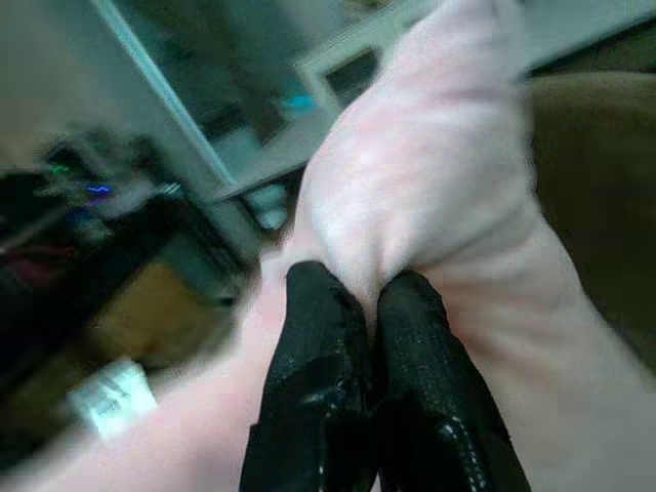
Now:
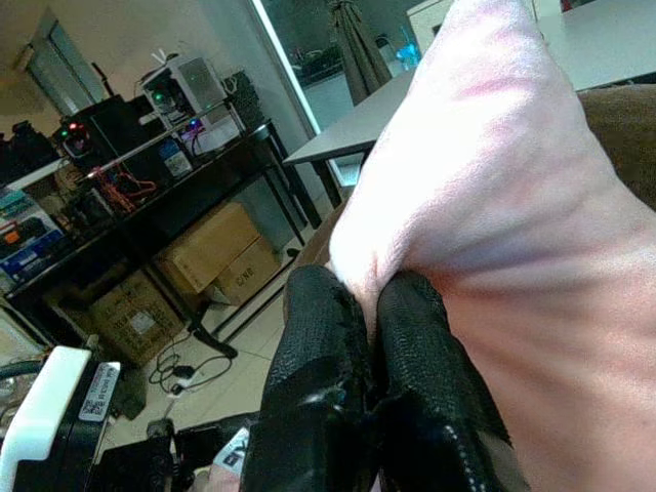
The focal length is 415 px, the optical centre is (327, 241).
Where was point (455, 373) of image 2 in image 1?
on the gripper
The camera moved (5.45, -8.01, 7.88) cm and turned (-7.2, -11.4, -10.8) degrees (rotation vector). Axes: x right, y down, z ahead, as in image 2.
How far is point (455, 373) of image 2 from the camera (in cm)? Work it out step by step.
Same point in image 1: it moves with the camera, so can't triangulate
Depth by eye ~ 6.1 cm
